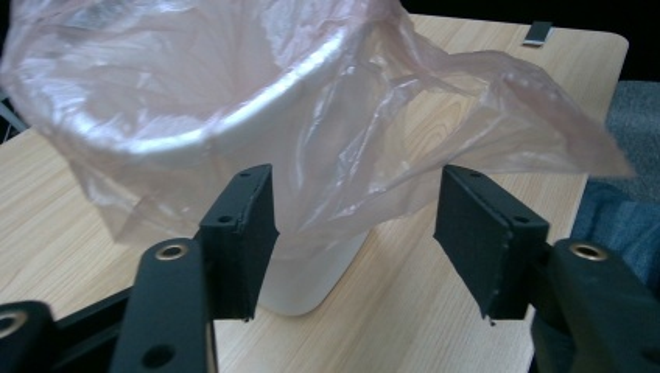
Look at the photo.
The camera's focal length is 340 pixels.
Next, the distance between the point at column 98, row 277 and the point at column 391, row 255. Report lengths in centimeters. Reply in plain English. It's about 22.7 cm.
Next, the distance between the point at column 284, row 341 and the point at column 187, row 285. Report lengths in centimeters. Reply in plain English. It's about 16.7 cm.
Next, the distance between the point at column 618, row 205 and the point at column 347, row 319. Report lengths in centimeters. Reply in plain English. It's about 23.2 cm.
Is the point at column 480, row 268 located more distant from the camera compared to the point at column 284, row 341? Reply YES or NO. NO
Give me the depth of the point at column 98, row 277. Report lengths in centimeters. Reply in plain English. 26.3 cm, roughly.
